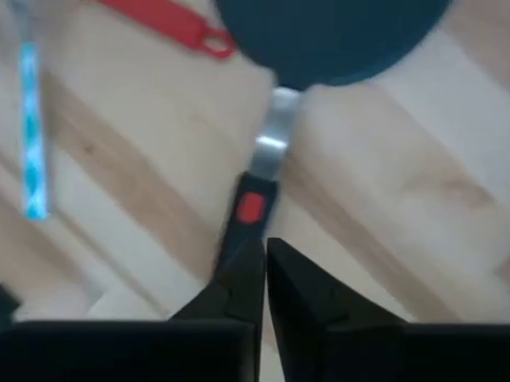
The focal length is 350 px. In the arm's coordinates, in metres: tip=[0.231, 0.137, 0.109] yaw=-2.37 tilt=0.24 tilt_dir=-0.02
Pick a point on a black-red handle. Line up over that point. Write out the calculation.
Black-red handle: at (250, 211)
Going straight down, the gripper lands at: (280, 190)
Gap right in the image: about -0.017 m
Gap up in the image: about -0.012 m
Image right, in the arm's axes = (cos(yaw), sin(yaw)) = (cos(-2.37), sin(-2.37)) = (-0.717, -0.697)
Image up, in the arm's axes = (-sin(yaw), cos(yaw)) = (0.697, -0.717)
Move = gap right * image right + gap up * image up = -0.017 * (-0.717, -0.697) + (-0.012) * (0.697, -0.717) = (0.004, 0.020) m
New position = tip + move = (0.231, 0.137) + (0.004, 0.020) = (0.235, 0.157) m
Distance to move = sqrt(0.004^2 + 0.020^2) = 0.02040 m
Lined up to begin with (within 0.02 m)? 0.02040 >= 0.02, so no
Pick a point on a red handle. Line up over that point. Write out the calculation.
Red handle: at (172, 19)
Going straight down, the gripper lands at: (280, 190)
Gap right in the image: about -0.067 m
Gap up in the image: about 0.103 m
Image right, in the arm's axes = (cos(yaw), sin(yaw)) = (cos(-2.37), sin(-2.37)) = (-0.717, -0.697)
Image up, in the arm's axes = (-sin(yaw), cos(yaw)) = (0.697, -0.717)
Move = gap right * image right + gap up * image up = -0.067 * (-0.717, -0.697) + 0.103 * (0.697, -0.717) = (0.120, -0.027) m
New position = tip + move = (0.231, 0.137) + (0.120, -0.027) = (0.351, 0.110) m
Distance to move = sqrt(0.120^2 + (-0.027)^2) = 0.123 m
Lined up to begin with (within 0.02 m)? 0.123 >= 0.02, so no
